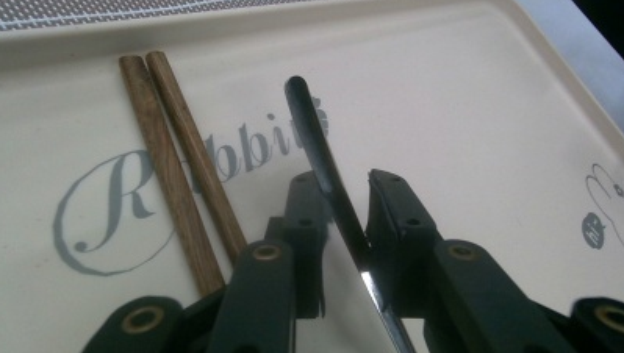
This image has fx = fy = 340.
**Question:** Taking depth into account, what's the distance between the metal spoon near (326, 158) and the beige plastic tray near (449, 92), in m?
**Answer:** About 0.146 metres.

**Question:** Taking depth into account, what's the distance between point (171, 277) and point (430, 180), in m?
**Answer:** About 0.119 metres.

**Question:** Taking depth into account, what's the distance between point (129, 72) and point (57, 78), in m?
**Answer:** About 0.019 metres.

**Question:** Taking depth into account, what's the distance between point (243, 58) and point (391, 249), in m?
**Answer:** About 0.099 metres.

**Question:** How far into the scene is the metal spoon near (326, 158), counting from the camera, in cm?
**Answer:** About 8.4 centimetres.

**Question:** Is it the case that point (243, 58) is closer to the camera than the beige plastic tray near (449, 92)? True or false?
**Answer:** True.

